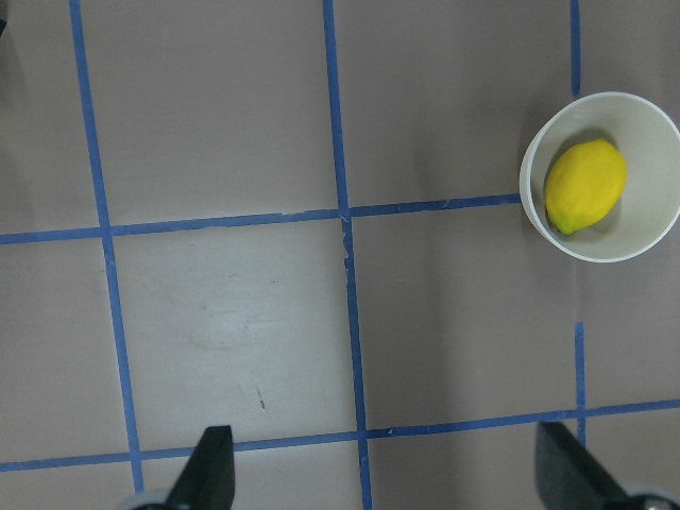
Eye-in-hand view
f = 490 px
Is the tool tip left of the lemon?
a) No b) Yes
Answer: b
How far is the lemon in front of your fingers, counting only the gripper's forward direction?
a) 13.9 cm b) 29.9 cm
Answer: b
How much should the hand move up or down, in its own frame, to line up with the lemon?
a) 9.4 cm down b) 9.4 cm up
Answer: b
